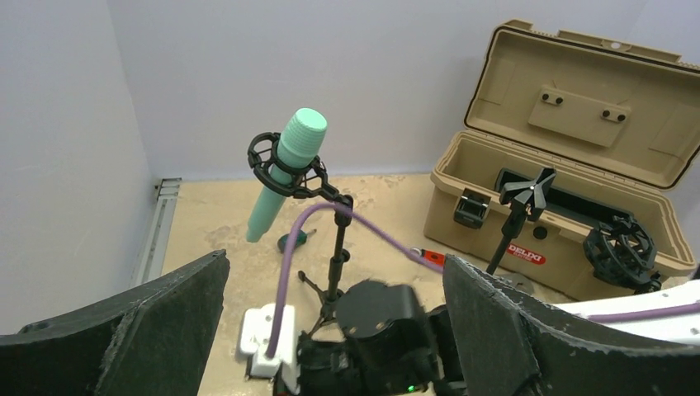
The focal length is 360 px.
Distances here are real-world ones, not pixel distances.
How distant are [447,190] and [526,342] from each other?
0.60 m

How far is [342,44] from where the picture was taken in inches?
29.74

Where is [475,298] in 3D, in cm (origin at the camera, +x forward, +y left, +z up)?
(10.7, -3.7, -2.9)

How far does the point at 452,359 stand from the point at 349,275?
38.1cm

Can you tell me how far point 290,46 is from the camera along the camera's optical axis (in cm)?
73.4

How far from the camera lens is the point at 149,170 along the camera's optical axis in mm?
822

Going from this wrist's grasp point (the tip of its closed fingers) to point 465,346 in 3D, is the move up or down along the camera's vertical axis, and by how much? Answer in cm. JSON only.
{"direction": "down", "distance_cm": 2.4}

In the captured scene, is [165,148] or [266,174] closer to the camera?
[266,174]

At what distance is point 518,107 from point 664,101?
259mm

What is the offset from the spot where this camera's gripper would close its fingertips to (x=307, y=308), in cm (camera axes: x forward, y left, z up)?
(46.1, 7.5, -16.1)

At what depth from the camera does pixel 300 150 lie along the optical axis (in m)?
0.38

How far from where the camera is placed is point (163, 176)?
85.4 cm

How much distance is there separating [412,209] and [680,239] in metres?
0.50

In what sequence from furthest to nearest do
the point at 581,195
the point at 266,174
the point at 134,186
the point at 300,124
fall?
the point at 581,195 → the point at 134,186 → the point at 266,174 → the point at 300,124

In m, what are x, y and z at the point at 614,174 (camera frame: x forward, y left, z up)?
(0.755, -0.557, 0.057)

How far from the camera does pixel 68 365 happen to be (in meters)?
0.06

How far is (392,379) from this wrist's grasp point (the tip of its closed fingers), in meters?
0.22

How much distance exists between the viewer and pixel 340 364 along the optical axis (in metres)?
0.33

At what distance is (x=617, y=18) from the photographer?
861mm

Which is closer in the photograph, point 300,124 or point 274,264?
point 300,124

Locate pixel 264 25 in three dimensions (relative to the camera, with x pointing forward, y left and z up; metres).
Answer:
(0.697, 0.180, 0.348)

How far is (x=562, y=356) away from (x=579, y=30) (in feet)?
3.42

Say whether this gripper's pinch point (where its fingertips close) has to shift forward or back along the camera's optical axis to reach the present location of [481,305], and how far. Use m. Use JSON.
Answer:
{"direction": "back", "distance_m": 0.045}

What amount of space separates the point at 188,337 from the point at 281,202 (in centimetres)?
34.1

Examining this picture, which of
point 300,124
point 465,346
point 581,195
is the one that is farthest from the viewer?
point 581,195

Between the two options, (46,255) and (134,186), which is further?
(134,186)

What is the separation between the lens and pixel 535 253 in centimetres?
67.4
